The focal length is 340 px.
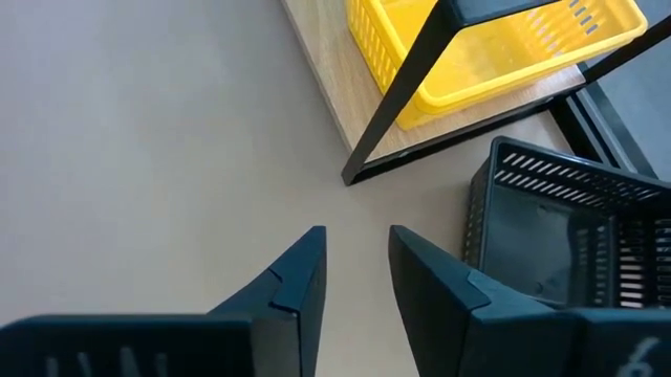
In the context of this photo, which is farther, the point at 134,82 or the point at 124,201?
the point at 134,82

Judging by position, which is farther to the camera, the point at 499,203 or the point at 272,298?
the point at 499,203

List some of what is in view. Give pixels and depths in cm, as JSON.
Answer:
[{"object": "black basket", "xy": [566, 230], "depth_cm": 27.3}]

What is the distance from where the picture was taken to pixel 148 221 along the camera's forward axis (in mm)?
233

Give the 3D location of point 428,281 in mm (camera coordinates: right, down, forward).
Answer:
(21, 21, 77)

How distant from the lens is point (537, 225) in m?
0.27

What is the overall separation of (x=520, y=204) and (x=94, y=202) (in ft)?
1.04

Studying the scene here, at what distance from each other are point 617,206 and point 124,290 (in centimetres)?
36.6

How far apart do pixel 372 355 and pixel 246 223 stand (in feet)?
0.41

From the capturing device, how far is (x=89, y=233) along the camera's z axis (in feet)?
0.74

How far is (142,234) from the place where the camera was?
23.0cm

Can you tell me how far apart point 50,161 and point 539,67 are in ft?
1.04

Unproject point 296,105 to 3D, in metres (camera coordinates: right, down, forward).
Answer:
(-0.031, -0.067, 0.270)

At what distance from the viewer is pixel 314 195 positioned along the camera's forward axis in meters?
0.25

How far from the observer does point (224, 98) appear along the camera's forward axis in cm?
26.4

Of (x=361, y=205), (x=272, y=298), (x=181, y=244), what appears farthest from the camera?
(x=361, y=205)

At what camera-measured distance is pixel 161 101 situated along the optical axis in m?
0.26

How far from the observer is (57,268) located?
21.8 cm
